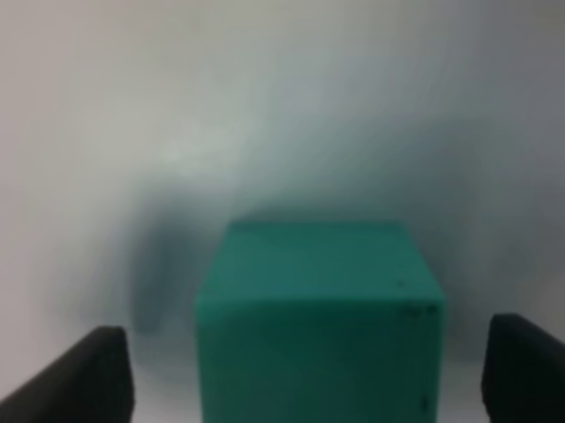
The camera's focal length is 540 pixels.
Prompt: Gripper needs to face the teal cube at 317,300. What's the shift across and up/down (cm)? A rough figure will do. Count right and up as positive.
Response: [0, 3]

